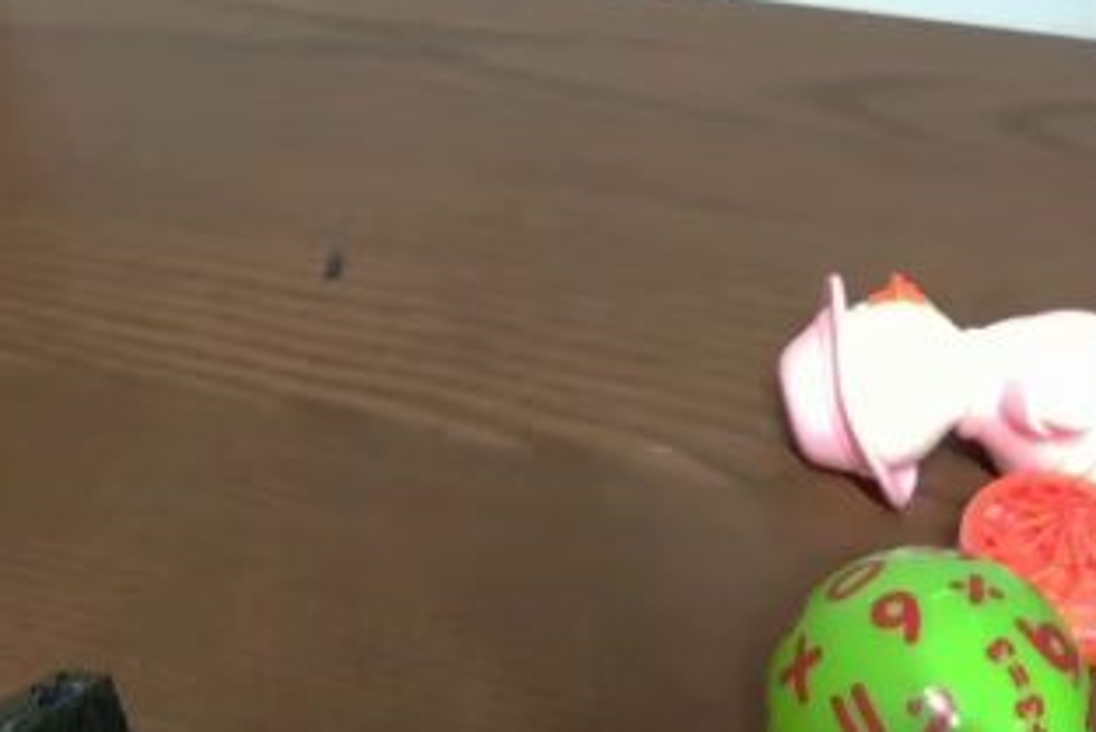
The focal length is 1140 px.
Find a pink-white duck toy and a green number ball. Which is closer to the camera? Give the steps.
Pink-white duck toy: pixel (1038, 383), depth ≈ 30.2 cm
Green number ball: pixel (929, 670), depth ≈ 20.7 cm
Compare the depths: 20.7 < 30.2
Answer: green number ball
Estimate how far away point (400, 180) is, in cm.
45.3
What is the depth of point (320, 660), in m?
0.28
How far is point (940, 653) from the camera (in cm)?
20.9
